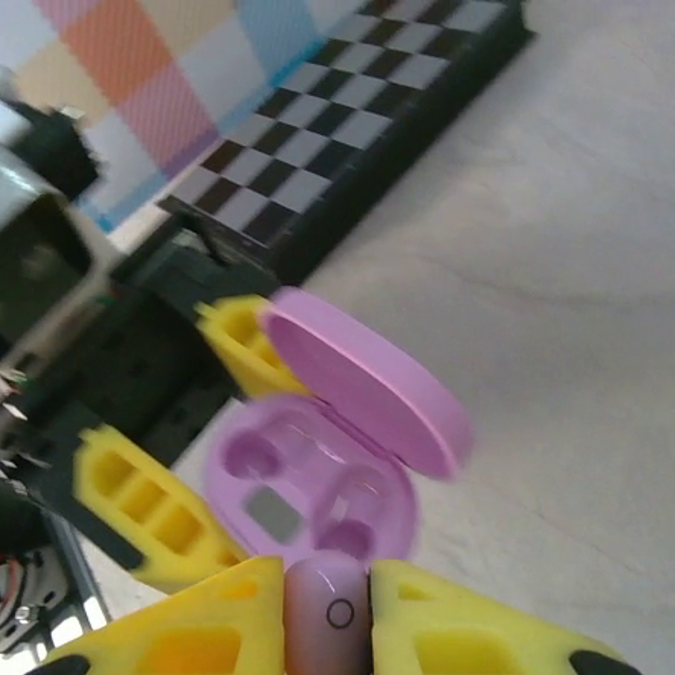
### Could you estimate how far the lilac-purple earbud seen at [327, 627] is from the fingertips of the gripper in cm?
Around 1.0 cm

